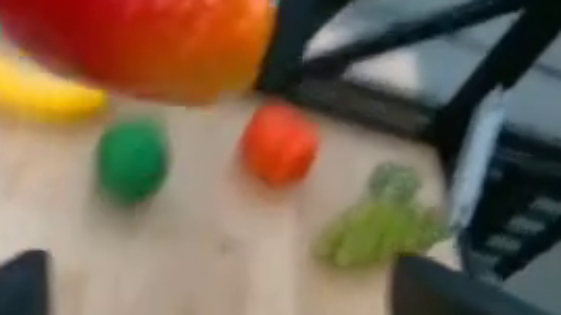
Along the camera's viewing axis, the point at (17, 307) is 84 millimeters out.
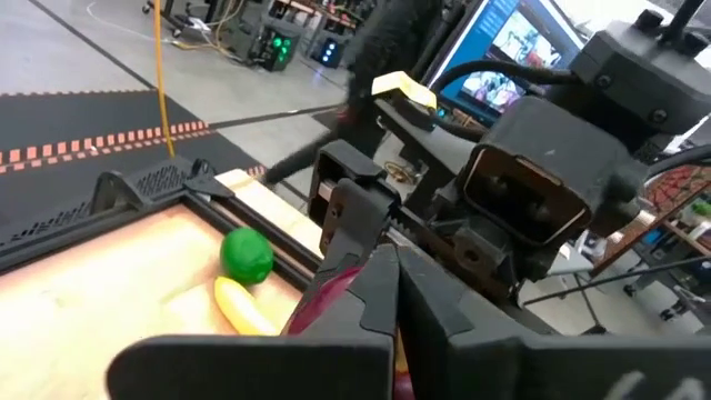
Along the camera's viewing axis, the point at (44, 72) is 2035 millimeters out.
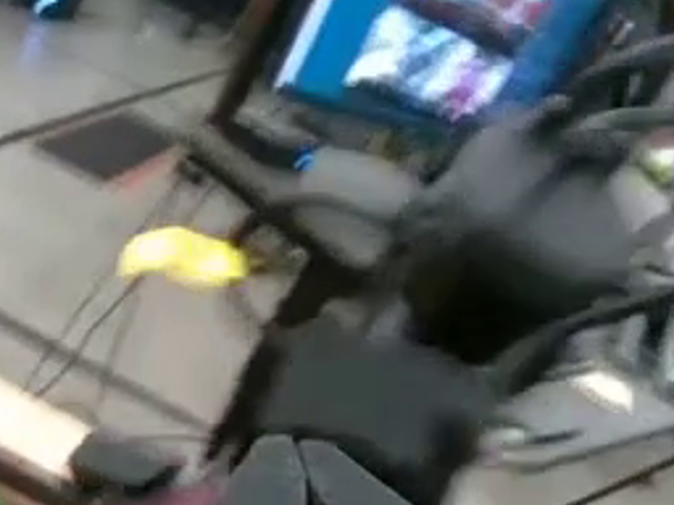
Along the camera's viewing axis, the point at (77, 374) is 2321 millimeters out.
